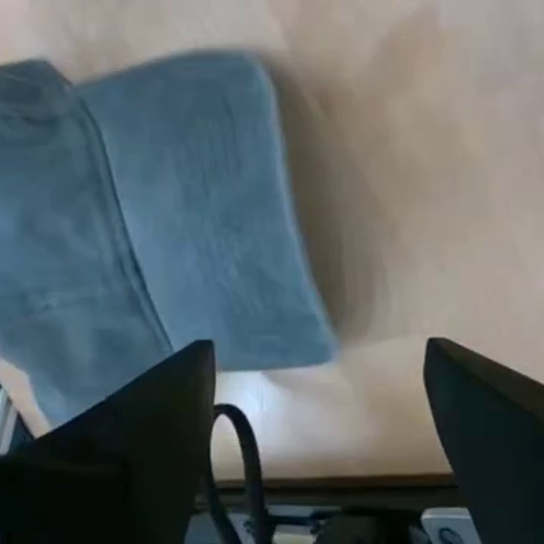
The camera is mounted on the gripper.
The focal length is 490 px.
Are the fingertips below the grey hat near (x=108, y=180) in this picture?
Yes.

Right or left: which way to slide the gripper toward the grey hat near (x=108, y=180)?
Left.

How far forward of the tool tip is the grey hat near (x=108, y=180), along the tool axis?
3.6 in.

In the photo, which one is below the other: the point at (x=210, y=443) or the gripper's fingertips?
The point at (x=210, y=443).

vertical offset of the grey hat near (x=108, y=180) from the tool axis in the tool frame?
0.9 in up.

